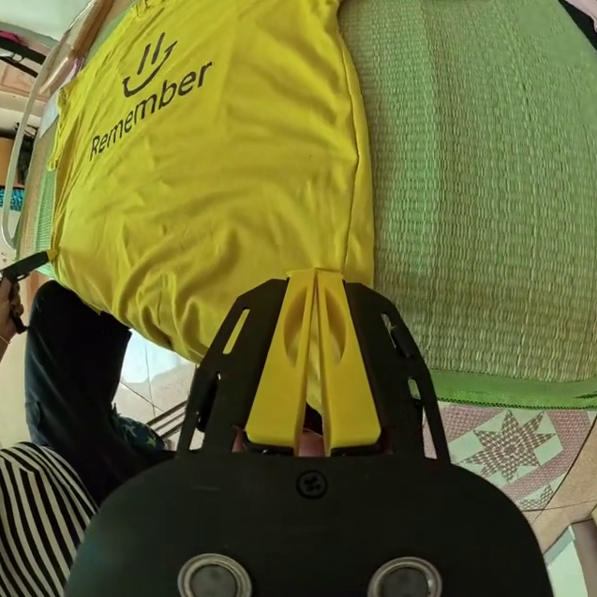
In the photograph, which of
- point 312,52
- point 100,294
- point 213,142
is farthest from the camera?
point 100,294

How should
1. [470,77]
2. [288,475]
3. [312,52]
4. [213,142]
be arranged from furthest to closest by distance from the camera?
1. [213,142]
2. [312,52]
3. [470,77]
4. [288,475]

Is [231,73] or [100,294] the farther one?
[100,294]

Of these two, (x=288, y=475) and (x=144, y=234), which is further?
(x=144, y=234)

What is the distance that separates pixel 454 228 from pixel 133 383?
169.5 centimetres

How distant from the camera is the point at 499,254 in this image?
0.154m

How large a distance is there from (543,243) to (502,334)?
0.075 metres

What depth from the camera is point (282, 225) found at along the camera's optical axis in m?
0.215

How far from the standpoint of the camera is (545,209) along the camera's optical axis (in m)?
0.133

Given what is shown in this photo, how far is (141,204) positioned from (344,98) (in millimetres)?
267

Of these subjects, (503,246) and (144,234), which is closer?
(503,246)

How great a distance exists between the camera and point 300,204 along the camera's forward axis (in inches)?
8.16

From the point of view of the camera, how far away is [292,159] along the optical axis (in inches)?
8.16

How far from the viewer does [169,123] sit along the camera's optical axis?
10.74 inches

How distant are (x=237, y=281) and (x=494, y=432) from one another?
92.6cm

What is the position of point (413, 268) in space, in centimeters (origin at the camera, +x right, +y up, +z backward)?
(8.5, 2.2, -18.1)

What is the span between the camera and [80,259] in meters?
0.386

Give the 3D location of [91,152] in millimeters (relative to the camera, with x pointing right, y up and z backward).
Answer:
(-425, 284, -383)

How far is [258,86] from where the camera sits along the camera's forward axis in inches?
8.47

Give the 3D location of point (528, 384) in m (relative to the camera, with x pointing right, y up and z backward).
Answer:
(0.177, -0.071, -0.151)

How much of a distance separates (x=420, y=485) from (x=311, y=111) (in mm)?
255

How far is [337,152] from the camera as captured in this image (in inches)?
7.51

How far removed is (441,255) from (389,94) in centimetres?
14.4
